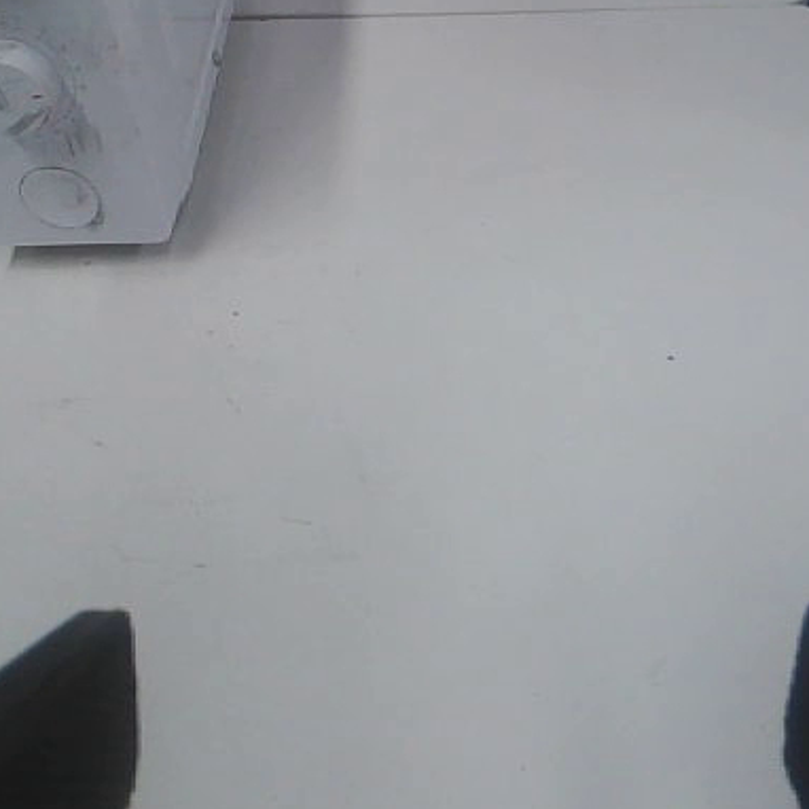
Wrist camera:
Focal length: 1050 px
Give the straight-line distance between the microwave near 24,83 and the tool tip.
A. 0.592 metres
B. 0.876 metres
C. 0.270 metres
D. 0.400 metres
D
